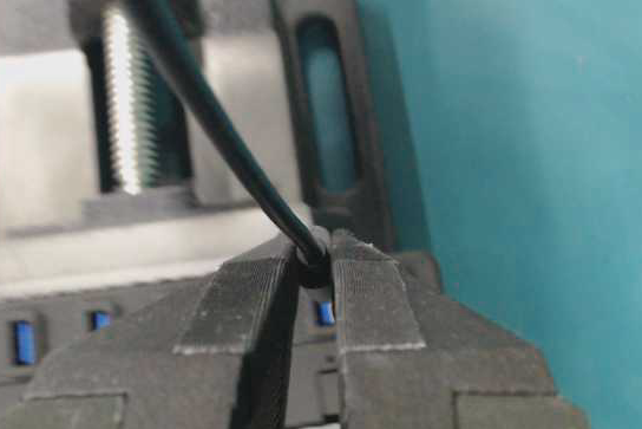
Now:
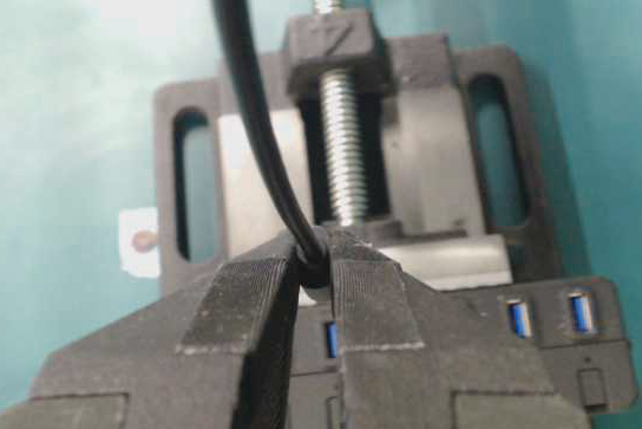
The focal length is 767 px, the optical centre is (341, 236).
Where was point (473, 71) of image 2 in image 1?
[300, 11]
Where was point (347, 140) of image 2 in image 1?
[136, 90]
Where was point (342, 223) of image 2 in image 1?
[126, 191]
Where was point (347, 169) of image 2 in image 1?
[135, 126]
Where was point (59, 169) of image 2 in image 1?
out of view
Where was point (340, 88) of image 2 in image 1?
[129, 26]
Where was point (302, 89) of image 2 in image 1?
[89, 29]
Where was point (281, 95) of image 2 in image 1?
[64, 34]
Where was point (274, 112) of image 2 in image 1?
[53, 55]
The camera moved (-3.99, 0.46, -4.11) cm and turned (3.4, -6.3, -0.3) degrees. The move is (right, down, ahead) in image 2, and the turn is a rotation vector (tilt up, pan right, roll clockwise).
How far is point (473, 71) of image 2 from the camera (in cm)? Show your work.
In image 1: (300, 11)
Lens distortion: small
With the camera's turn undone = (300, 11) rotated by (-3.4, 6.3, 0.3) degrees = (385, 60)
Disparity in x = 385 - 473 = -88 px
Pixels from centre = 385 - 341 = 44 px
Depth = (focal length * move right - pixels from centre * move ahead) / disparity = (767 * (-3.99) - 44 * (-4.11)) / (-88) = (-3060.33 - (-180.84)) / (-88) = -2879.49 / (-88) = 32.7 cm
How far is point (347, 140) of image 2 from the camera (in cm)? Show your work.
In image 1: (136, 90)
Lens distortion: small
With the camera's turn undone = (136, 90) rotated by (-3.4, 6.3, 0.3) degrees = (226, 139)
Disparity in x = 226 - 347 = -121 px
Pixels from centre = 226 - 341 = -115 px
Depth = (focal length * move right - pixels from centre * move ahead) / disparity = (767 * (-3.99) - (-115) * (-4.11)) / (-121) = (-3060.33 - 472.65) / (-121) = -3532.98 / (-121) = 29.2 cm
